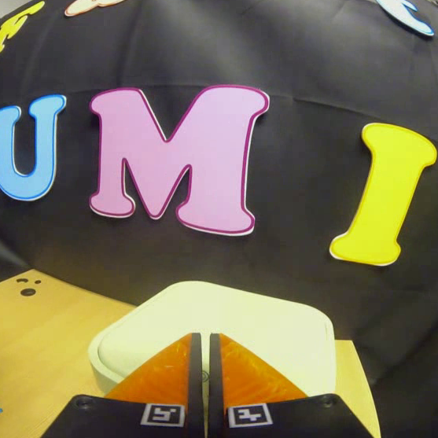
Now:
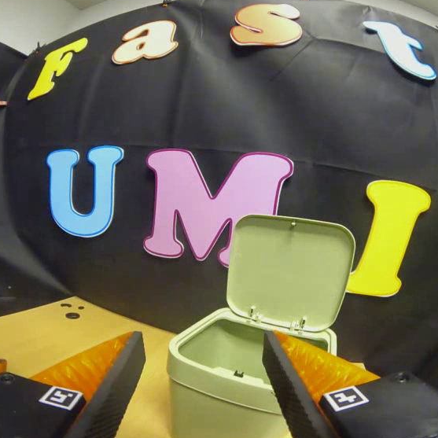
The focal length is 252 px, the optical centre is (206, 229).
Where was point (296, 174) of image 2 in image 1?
[273, 110]
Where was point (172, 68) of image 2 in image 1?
[127, 11]
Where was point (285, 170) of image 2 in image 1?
[259, 105]
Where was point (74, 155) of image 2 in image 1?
[15, 111]
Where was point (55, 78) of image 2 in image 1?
[6, 40]
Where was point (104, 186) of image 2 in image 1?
[46, 140]
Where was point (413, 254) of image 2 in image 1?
[414, 217]
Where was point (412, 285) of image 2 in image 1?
[410, 254]
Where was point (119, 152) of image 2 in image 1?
[62, 100]
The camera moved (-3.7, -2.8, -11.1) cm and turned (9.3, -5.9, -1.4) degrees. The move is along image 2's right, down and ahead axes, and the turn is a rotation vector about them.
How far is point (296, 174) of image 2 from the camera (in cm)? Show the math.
Match in image 1: (273, 110)
Lens distortion: too large to triangulate
Estimated depth ≈ 50.1 cm
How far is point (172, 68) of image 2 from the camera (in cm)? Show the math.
Match in image 1: (127, 11)
Lens distortion: too large to triangulate
Estimated depth ≈ 55.7 cm
